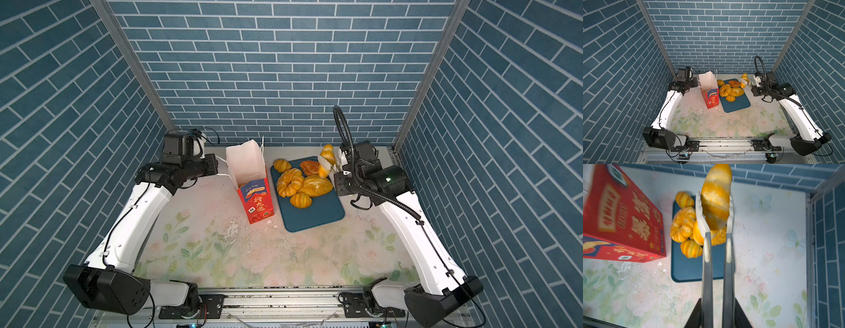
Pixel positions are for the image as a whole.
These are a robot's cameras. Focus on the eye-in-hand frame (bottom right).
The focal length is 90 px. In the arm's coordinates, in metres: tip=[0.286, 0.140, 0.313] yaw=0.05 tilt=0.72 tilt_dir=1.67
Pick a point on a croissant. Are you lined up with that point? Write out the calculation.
Croissant: pixel (716, 182)
Where the gripper would land if lowered straight down: (715, 302)
Error right in the picture ≈ 0.002 m
Error up in the picture ≈ 0.154 m
Picture right, in the arm's axes = (cos(yaw), sin(yaw)) = (cos(0.05), sin(0.05)) = (0.999, 0.050)
Picture up, in the arm's axes = (-sin(yaw), cos(yaw)) = (-0.050, 0.999)
Move = error right * picture right + error up * picture up = 0.002 * (0.999, 0.050) + 0.154 * (-0.050, 0.999) = (-0.006, 0.154) m
New position = tip + move = (0.286, 0.140) + (-0.006, 0.154) = (0.280, 0.294) m
Length of the move = sqrt((-0.006)^2 + 0.154^2) = 0.154 m
Lined up (within 0.02 m)? 0.154 >= 0.02, so no
